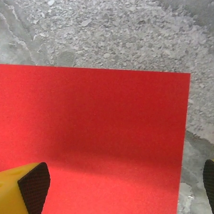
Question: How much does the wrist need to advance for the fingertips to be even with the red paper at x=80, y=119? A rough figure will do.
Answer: Approx. 0.02 metres.

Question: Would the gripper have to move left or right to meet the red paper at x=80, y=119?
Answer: Left.

